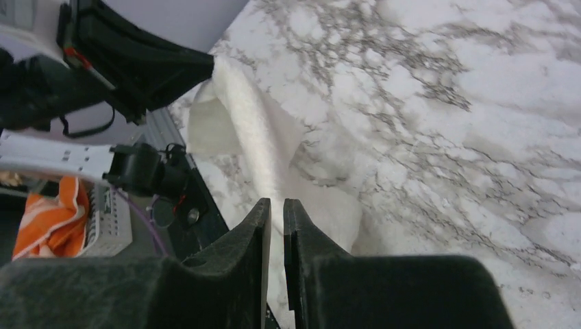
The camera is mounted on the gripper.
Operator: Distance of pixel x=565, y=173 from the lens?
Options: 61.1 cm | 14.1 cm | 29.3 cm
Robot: 29.3 cm
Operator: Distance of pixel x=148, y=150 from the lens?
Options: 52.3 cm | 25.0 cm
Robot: 52.3 cm
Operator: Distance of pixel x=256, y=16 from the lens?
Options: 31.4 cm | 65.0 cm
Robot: 65.0 cm
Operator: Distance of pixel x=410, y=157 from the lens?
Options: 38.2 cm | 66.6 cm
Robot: 38.2 cm
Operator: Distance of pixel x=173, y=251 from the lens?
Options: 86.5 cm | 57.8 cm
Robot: 57.8 cm
